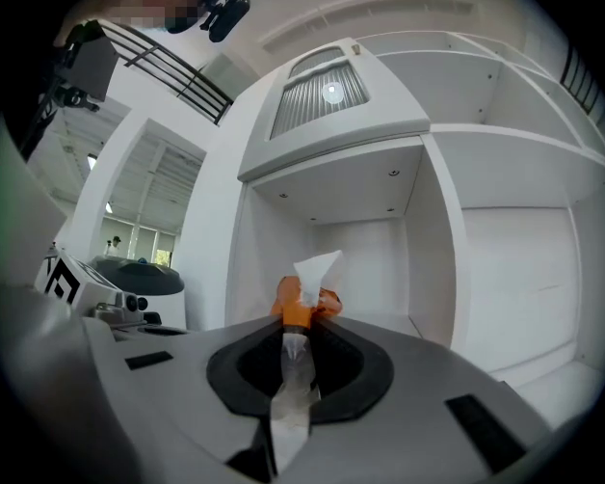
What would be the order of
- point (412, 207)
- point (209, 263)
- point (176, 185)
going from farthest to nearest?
point (176, 185) > point (209, 263) > point (412, 207)

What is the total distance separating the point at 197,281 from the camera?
2.631ft

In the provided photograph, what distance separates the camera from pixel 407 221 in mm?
276

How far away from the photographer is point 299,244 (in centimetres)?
37.3

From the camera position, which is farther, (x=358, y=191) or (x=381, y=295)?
(x=381, y=295)

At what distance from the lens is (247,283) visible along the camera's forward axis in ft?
0.731

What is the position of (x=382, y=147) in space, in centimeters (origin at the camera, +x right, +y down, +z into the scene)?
(9.4, -11.0, 13.9)

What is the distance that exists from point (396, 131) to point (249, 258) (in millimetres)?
271

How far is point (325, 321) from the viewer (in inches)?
3.24

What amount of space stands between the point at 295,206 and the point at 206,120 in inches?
86.96

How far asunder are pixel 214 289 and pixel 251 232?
0.638 m

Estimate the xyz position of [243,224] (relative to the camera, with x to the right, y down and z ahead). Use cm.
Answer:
(-9.7, -2.9, 22.8)

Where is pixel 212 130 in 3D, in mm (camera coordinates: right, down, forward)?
(-1179, -1452, 1444)

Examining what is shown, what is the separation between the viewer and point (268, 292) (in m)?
0.261

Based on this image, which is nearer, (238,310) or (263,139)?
(238,310)

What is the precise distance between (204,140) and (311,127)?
6.679 ft

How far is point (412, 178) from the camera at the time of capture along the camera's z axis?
0.175m

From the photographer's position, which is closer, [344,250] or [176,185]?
[344,250]

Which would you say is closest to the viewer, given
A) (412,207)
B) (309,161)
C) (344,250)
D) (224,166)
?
(309,161)

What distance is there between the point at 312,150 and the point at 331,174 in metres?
0.042

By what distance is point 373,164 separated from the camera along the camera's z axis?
0.542 ft

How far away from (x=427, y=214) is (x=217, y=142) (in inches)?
77.82

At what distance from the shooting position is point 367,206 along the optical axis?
0.933 ft
